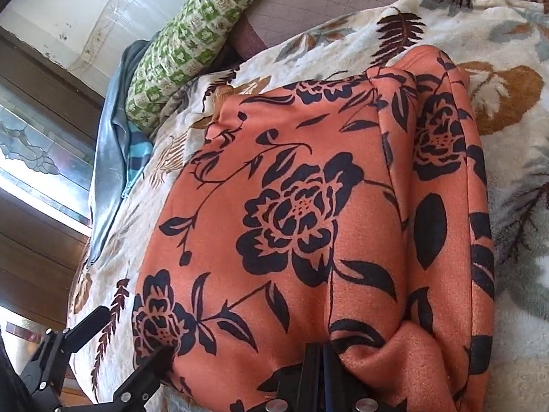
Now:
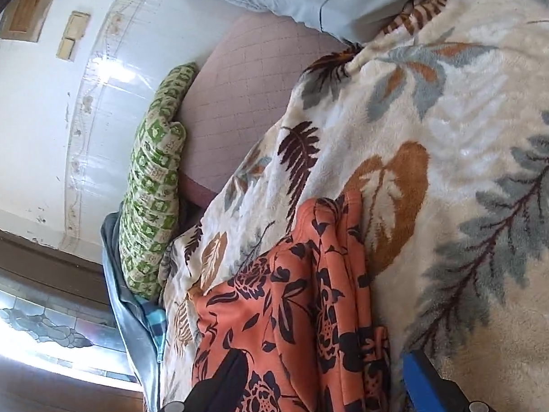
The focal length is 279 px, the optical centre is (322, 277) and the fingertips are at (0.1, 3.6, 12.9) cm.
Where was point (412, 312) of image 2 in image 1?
[519, 171]
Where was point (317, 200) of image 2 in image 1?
[439, 49]
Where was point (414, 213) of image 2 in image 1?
[522, 110]
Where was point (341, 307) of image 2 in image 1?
[469, 125]
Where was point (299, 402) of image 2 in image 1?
[392, 197]
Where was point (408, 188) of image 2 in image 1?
[517, 94]
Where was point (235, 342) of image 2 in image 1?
[281, 138]
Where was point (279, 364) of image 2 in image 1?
[372, 144]
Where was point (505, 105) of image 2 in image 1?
out of view
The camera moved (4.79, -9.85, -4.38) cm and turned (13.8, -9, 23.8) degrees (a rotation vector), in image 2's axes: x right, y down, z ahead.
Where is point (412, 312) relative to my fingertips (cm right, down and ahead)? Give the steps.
Match in image 1: (519, 171)
Lens distortion: too large to triangulate
Estimated depth ~ 16.5 cm
Right of the camera ~ 5.5 cm
Down from the camera ~ 2.1 cm
Offset = (right, down, depth) - fingertips = (5.5, 2.1, 16.5) - (0.1, 3.6, 12.9) = (5.4, -1.5, 3.6) cm
Between the fingers? no
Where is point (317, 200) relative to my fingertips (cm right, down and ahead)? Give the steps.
Match in image 1: (439, 49)
Lens distortion: too large to triangulate
Estimated depth ~ 22.0 cm
Right of the camera = (x - centre x) * depth / focal length = (317 - 322) * 22.0 / 279 = -0.4 cm
Down from the camera = (y - centre y) * depth / focal length = (200 - 277) * 22.0 / 279 = -6.1 cm
Offset = (right, down, depth) - fingertips = (-0.4, -6.1, 22.0) - (0.1, 3.6, 12.9) = (-0.5, -9.7, 9.1) cm
Between the fingers? no
